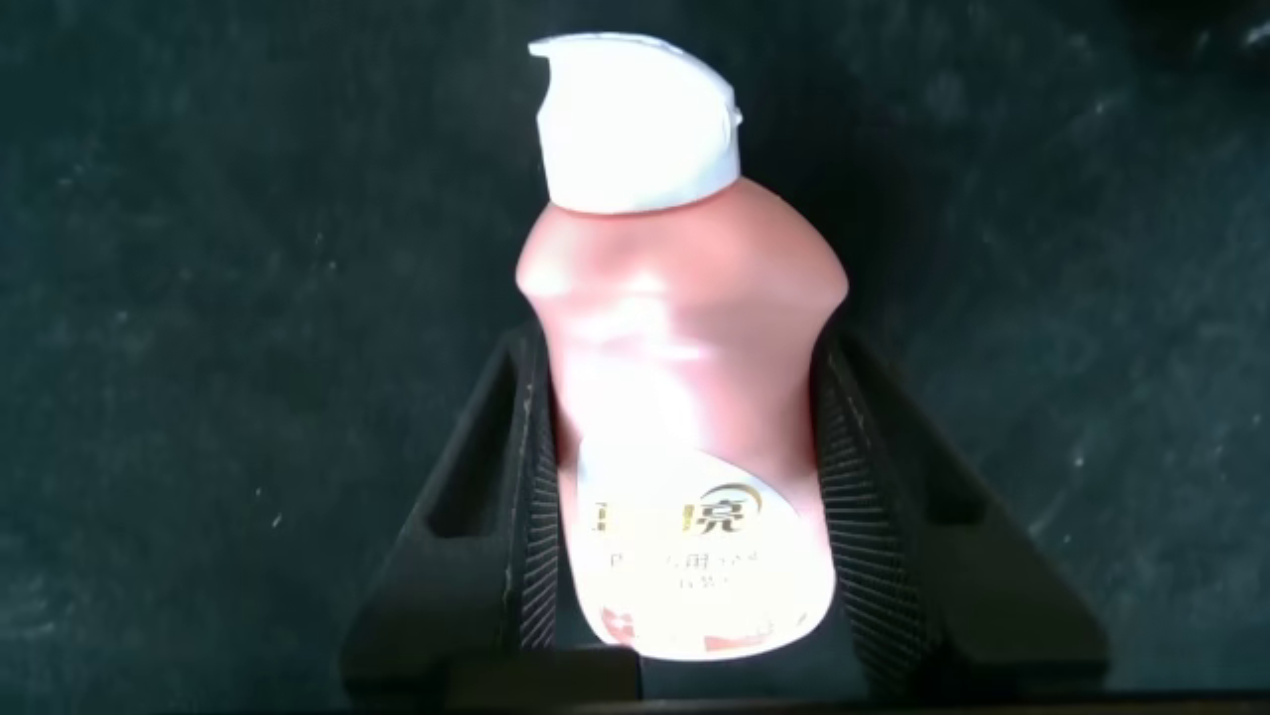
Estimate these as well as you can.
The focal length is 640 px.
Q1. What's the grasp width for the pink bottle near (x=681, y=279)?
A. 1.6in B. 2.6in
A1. A

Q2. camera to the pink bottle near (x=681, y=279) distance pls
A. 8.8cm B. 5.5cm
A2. A

